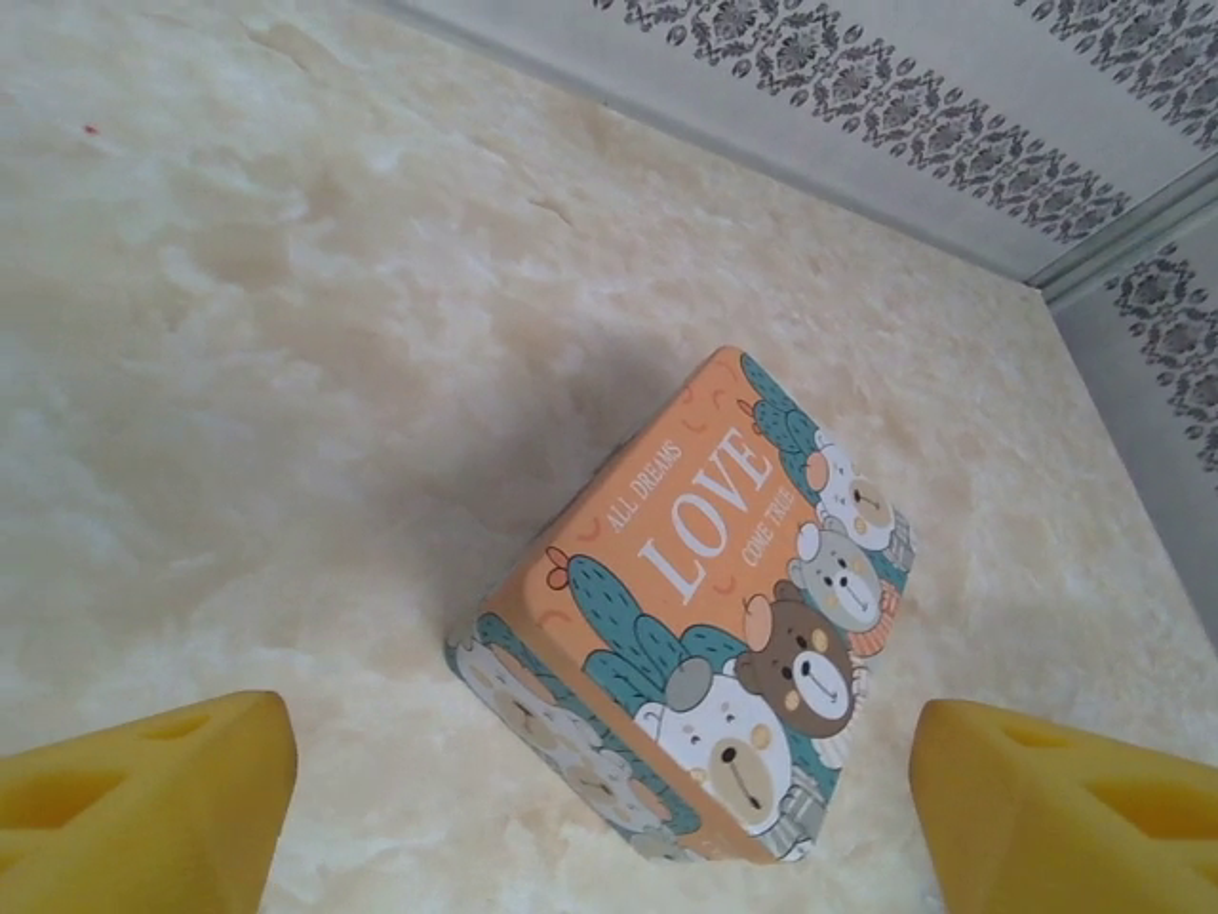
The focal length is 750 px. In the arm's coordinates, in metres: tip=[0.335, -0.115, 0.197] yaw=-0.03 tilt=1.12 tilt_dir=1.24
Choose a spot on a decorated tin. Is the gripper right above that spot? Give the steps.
Decorated tin: pixel (695, 610)
Where the gripper would land: (279, 856)
Gap right in the picture ≈ 0.104 m
Gap up in the picture ≈ 0.077 m
Picture right, in the arm's axes = (cos(yaw), sin(yaw)) = (cos(-0.03), sin(-0.03)) = (1.000, -0.030)
Picture up, in the arm's axes = (-sin(yaw), cos(yaw)) = (0.030, 1.000)
Move = gap right × picture right + gap up × picture up = 0.104 × (1.000, -0.030) + 0.077 × (0.030, 1.000) = (0.106, 0.074) m
Target = tip + move = (0.335, -0.115) + (0.106, 0.074) = (0.441, -0.041) m
Length of the move = √(0.106² + 0.074²) = 0.129 m
Lined up (within 0.02 m)? 0.129 ≥ 0.02, so no
